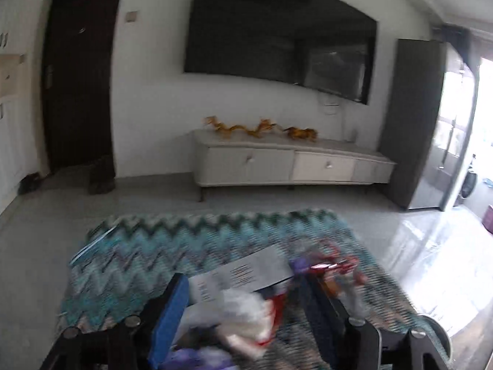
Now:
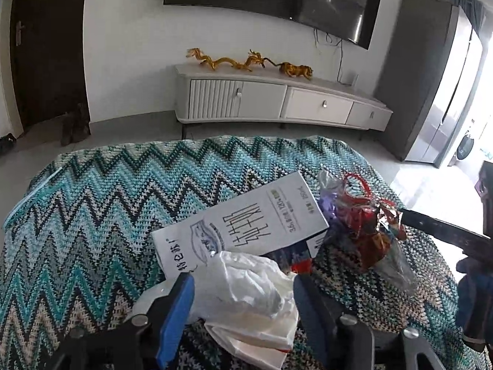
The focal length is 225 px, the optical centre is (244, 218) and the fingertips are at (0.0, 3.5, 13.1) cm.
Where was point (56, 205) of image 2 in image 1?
[115, 255]
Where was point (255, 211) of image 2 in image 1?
[249, 268]
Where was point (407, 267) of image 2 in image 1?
[364, 304]
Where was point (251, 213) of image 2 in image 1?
[246, 269]
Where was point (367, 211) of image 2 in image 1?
[319, 268]
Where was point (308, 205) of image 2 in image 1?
[282, 264]
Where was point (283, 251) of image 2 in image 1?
[264, 290]
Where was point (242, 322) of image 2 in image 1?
[236, 327]
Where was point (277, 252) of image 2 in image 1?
[261, 290]
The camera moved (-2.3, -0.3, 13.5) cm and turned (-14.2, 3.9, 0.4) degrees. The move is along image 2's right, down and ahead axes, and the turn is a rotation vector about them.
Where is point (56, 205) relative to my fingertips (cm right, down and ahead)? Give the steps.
Match in image 1: (115, 255)
Lens distortion: too large to triangulate
Depth ~ 20.4 cm
Right of the camera ~ -23.0 cm
Down from the camera ~ -1.5 cm
Offset = (right, down, depth) - fingertips = (-23.0, -1.5, 20.4) - (0.0, 3.5, 13.1) = (-23.0, -5.0, 7.3) cm
Between the fingers? no
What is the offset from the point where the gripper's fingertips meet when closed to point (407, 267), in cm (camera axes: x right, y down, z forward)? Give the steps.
Match in image 1: (364, 304)
Lens distortion: too large to triangulate
Depth ~ 22.8 cm
Right of the camera ~ 21.0 cm
Down from the camera ~ 6.4 cm
Offset = (right, down, depth) - fingertips = (21.0, 6.4, 22.8) - (0.0, 3.5, 13.1) = (21.0, 2.9, 9.7) cm
Between the fingers? no
